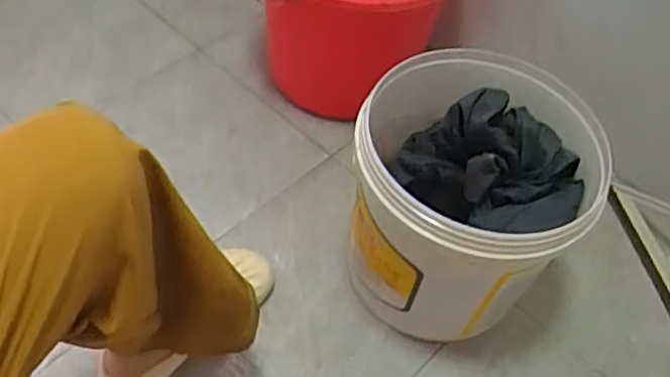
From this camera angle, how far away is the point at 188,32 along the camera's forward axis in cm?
126.1

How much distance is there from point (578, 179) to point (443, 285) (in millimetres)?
194

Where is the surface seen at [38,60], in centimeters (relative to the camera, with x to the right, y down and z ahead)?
(-52.3, -22.6, 120.3)

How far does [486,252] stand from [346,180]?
1.380ft

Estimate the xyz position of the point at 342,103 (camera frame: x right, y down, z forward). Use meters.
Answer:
(0.012, -0.136, 1.084)

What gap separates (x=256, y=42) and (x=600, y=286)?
0.68 metres

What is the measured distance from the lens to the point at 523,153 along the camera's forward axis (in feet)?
2.47

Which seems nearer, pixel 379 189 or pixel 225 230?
pixel 379 189

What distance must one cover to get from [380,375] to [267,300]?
0.549ft

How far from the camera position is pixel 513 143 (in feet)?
2.47

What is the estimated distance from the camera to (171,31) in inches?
49.22

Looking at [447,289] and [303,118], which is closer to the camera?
[447,289]

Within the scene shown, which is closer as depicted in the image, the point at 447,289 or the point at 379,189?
the point at 379,189

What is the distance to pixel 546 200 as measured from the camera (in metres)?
0.76

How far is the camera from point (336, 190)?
1021mm

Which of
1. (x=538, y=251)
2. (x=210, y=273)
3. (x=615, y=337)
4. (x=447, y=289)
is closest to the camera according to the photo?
(x=210, y=273)

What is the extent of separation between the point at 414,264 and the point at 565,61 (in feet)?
1.81

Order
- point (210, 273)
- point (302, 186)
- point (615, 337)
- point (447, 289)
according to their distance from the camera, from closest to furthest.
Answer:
point (210, 273)
point (447, 289)
point (615, 337)
point (302, 186)

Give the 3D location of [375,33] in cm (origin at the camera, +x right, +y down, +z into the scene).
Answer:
(5.8, -21.9, 96.1)

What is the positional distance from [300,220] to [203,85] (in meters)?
0.33

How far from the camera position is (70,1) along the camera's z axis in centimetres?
130.2

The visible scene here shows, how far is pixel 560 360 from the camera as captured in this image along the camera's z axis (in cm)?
87.4

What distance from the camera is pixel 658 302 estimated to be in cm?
93.1
